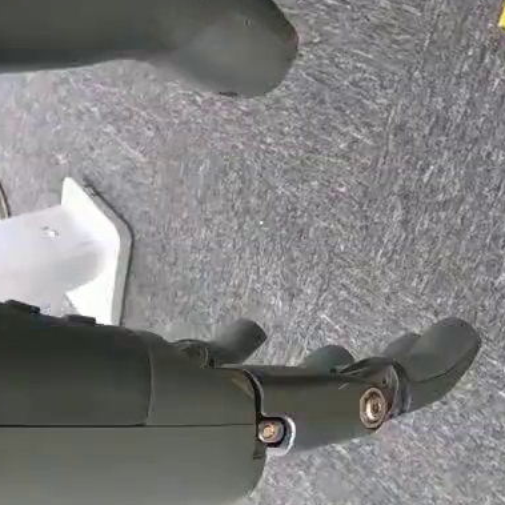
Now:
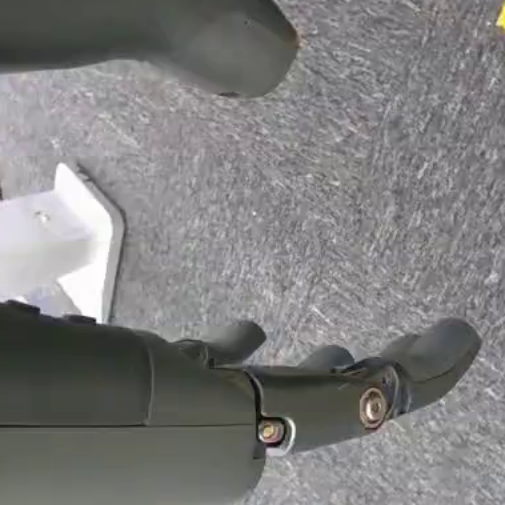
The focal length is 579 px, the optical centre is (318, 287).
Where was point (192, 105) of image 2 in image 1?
[196, 117]
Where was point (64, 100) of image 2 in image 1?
[70, 116]
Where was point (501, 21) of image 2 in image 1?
[503, 23]
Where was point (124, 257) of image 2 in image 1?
[132, 271]
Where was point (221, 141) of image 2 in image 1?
[226, 152]
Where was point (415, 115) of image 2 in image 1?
[419, 119]
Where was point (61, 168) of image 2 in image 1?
[68, 183]
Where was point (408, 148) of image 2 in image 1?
[413, 152]
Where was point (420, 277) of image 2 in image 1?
[429, 281]
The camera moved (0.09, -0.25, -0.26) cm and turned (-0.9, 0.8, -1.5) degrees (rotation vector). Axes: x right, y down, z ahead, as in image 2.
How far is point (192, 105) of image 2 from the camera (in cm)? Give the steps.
In image 1: (196, 117)
Lens distortion: small
Without the rotation = (196, 117) rotated by (0.9, -0.8, 1.5) degrees = (192, 103)
Parallax in y = 103 − 105 = -2 px, too small to triangulate
Depth ≈ 96.3 cm
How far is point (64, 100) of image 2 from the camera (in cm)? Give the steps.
In image 1: (70, 116)
Lens distortion: small
Without the rotation = (70, 116) rotated by (0.9, -0.8, 1.5) degrees = (64, 98)
Parallax in y = 98 − 100 = -2 px, too small to triangulate
Depth ≈ 128.1 cm
